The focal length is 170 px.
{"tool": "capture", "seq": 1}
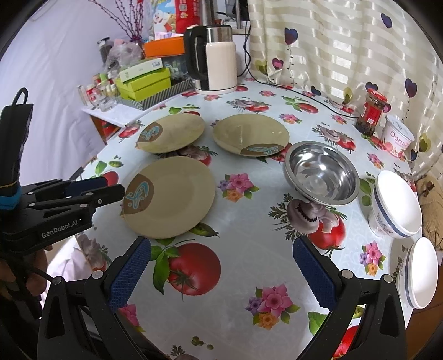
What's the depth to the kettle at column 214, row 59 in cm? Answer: about 39.6 cm
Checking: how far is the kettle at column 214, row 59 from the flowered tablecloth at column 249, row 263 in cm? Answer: about 51.2 cm
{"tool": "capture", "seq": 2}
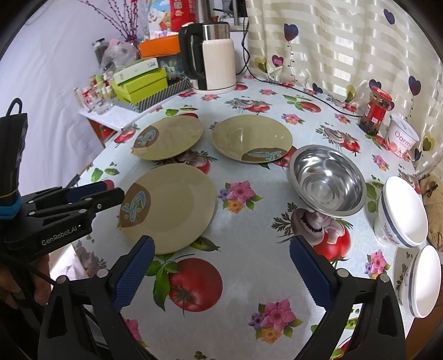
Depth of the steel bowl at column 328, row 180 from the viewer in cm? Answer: about 24.1 cm
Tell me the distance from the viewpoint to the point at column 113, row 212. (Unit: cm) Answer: about 24.6 cm
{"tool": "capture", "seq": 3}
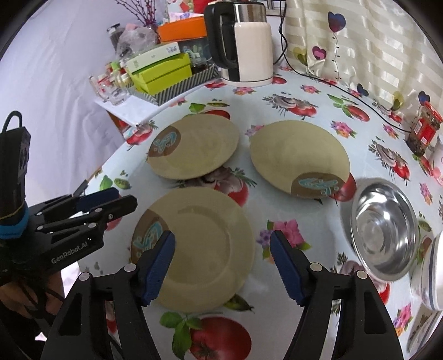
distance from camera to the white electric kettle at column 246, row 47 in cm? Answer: about 28.8 cm
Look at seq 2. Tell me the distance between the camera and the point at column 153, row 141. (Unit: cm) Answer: about 33.1 cm
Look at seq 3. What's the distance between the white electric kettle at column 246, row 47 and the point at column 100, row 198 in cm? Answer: about 40.9 cm
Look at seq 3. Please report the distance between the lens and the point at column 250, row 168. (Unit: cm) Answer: about 23.5 cm
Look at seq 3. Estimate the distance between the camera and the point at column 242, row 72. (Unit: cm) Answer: about 34.4 cm
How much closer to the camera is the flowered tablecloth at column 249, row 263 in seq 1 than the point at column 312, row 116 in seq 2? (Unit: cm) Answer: 17.8 cm
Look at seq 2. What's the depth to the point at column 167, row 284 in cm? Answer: about 17.8 cm
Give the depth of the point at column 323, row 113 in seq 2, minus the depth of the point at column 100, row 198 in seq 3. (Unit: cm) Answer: 21.3 cm
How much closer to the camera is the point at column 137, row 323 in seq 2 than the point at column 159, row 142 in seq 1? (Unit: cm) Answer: 19.0 cm
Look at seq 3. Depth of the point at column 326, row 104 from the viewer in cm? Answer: about 30.3 cm
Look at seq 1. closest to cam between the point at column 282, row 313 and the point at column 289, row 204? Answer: the point at column 282, row 313
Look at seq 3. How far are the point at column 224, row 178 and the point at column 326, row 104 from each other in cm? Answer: about 30.7 cm
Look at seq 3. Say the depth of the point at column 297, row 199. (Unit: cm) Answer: about 19.9 cm
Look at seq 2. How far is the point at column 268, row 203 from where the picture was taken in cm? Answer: about 23.2 cm
